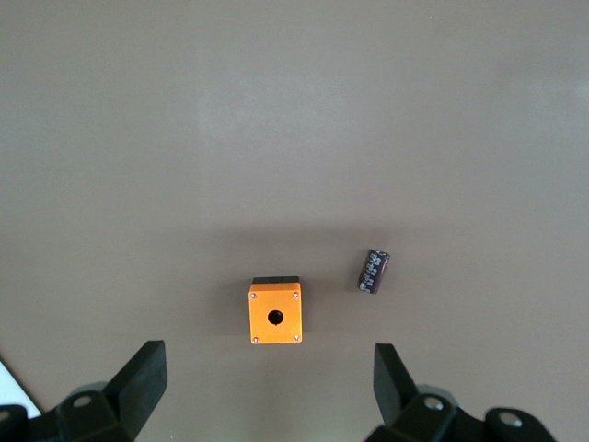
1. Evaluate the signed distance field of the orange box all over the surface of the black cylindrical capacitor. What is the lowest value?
9.1 centimetres.
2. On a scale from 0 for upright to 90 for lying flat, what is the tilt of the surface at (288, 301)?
87°.
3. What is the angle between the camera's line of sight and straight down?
10°.
